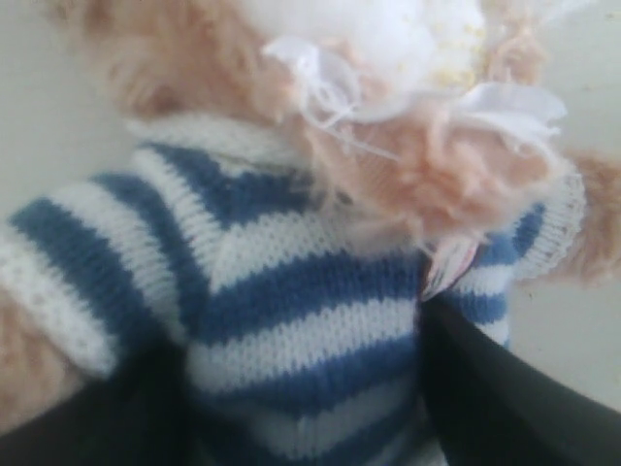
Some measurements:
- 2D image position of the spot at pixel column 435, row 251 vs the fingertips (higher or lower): higher
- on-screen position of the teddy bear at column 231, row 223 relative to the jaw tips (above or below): above
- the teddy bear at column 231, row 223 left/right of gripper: left
